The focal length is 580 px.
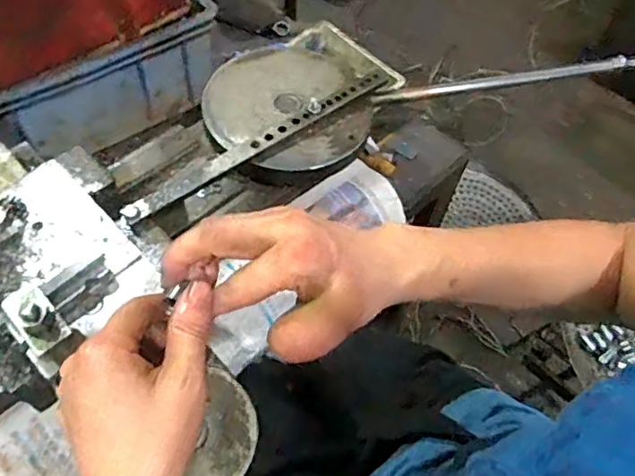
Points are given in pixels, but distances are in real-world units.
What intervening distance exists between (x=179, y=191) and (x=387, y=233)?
28.3 cm

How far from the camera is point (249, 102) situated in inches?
26.20

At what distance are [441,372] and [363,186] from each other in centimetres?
24.6

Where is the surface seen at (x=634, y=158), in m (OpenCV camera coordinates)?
(1.060, -0.265, 1.949)

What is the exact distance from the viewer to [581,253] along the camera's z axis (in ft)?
1.303

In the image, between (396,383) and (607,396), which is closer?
(607,396)

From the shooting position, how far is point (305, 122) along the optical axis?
2.075ft

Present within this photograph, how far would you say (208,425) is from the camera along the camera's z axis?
0.438 m

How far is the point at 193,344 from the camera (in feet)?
0.967

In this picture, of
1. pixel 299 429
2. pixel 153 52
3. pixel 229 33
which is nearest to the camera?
pixel 299 429

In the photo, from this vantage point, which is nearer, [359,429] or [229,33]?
[359,429]

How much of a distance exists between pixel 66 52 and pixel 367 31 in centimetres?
162.6

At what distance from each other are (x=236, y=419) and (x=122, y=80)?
0.478 meters

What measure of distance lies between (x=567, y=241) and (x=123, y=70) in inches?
22.14

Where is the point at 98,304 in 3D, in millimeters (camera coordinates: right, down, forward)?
(-171, 52, 454)

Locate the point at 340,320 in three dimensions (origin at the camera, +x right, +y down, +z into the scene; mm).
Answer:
(12, 44, 310)

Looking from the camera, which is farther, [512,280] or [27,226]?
[27,226]

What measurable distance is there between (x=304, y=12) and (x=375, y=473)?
1.937 meters

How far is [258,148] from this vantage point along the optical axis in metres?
0.608

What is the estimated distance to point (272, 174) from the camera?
631mm

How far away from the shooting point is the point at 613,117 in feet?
6.277

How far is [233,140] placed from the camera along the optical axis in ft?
2.049

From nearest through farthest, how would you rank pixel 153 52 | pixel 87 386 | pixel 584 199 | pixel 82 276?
pixel 87 386, pixel 82 276, pixel 153 52, pixel 584 199
